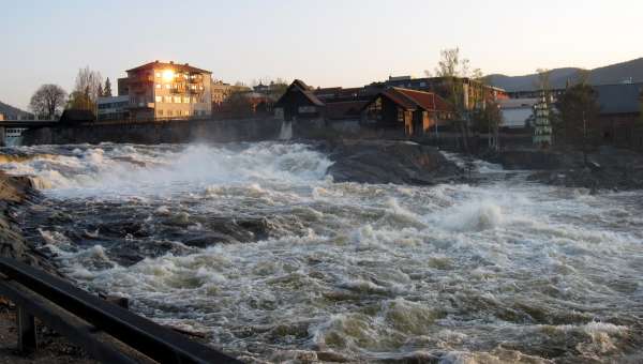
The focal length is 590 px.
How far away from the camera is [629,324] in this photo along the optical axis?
367 inches

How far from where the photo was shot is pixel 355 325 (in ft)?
29.9

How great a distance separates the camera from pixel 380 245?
15.2 meters

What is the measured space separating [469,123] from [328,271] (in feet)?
162

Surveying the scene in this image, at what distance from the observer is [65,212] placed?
715 inches

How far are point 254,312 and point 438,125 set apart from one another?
5834cm

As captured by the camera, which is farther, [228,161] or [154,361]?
[228,161]

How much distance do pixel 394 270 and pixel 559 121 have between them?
41.7 meters

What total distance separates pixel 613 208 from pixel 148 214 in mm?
18380

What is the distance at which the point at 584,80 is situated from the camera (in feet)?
173

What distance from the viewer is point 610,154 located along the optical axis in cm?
4644

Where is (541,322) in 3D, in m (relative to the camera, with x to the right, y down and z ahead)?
(3.58, 2.29, 9.52)

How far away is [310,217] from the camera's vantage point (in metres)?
19.0

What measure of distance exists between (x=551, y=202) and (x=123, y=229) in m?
18.5

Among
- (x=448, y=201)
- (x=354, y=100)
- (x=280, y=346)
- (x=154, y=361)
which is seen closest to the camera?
(x=154, y=361)

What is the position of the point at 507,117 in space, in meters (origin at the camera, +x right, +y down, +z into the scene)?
(24.54, -8.56, 77.25)

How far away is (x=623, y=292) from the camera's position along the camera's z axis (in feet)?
37.0

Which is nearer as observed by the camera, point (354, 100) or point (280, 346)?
point (280, 346)

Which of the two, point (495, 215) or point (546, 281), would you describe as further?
point (495, 215)

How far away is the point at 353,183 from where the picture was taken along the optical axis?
2998 cm

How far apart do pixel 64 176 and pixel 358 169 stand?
49.7 feet

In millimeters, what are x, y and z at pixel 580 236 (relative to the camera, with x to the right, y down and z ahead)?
(7329, 1533, 16578)

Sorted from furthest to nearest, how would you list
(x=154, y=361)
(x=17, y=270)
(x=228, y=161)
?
1. (x=228, y=161)
2. (x=17, y=270)
3. (x=154, y=361)
